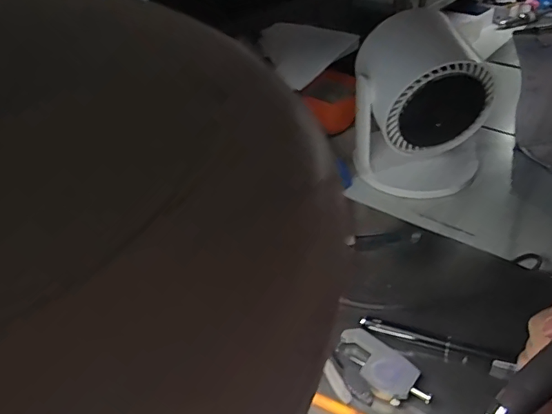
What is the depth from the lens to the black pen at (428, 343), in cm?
43.3
